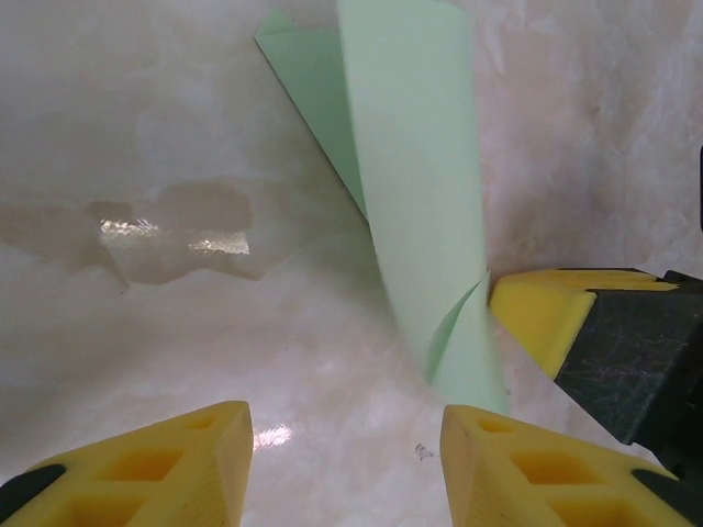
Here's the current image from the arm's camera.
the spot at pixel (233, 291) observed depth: 0.122 metres
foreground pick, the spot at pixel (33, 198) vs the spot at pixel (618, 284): the spot at pixel (33, 198)
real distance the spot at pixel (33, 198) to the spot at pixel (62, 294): 0.022 metres
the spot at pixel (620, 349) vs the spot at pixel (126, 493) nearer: the spot at pixel (126, 493)
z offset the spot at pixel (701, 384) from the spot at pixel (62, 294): 0.041 metres
